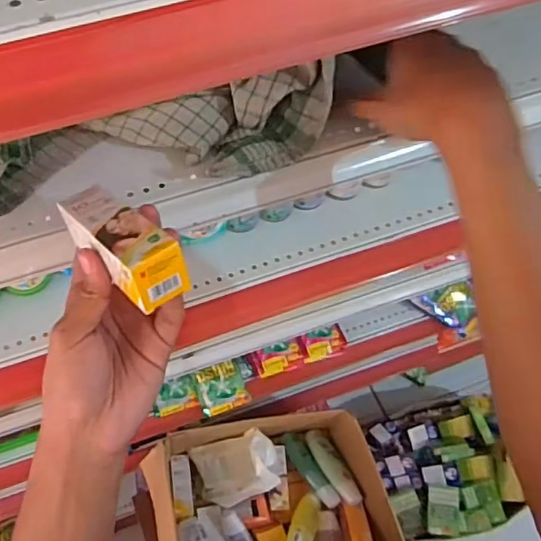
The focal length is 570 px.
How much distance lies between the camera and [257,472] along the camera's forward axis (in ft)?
3.046

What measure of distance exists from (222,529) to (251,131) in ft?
2.446

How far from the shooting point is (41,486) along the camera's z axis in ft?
1.079

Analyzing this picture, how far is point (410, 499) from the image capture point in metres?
1.297

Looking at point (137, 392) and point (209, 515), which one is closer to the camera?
point (137, 392)

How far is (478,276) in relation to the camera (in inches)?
15.09

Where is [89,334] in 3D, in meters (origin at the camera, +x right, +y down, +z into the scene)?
(-0.107, 0.038, 0.318)

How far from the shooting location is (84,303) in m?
0.318

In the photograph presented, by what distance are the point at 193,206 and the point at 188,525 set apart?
0.690m

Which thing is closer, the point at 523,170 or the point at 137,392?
the point at 137,392

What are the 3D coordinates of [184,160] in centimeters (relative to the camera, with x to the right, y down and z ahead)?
(-6.8, -8.3, 42.4)

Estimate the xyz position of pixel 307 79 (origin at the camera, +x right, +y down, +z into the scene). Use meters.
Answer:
(0.021, -0.135, 0.417)

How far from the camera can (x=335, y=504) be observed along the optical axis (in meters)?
0.970

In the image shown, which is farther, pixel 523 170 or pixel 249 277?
pixel 249 277

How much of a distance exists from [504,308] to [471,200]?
0.068 meters

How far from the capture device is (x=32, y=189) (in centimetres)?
40.1

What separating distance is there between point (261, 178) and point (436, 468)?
1045mm

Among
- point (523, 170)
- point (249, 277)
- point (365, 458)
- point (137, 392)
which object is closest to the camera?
point (137, 392)

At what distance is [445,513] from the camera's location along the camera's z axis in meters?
1.269

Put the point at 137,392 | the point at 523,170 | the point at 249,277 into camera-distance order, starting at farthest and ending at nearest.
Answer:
1. the point at 249,277
2. the point at 523,170
3. the point at 137,392

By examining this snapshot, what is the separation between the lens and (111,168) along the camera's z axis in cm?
42.5

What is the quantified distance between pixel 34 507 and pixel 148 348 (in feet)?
0.397
